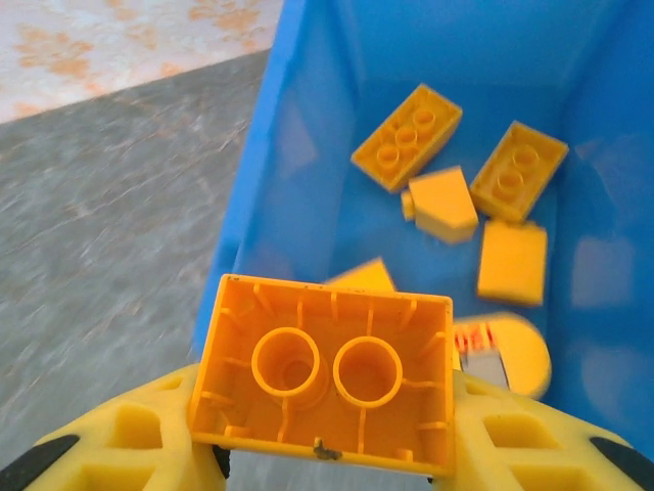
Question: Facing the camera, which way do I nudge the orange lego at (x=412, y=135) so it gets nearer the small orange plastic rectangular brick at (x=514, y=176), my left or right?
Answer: left

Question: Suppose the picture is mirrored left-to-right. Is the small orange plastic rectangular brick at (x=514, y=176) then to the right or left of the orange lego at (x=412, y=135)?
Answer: left

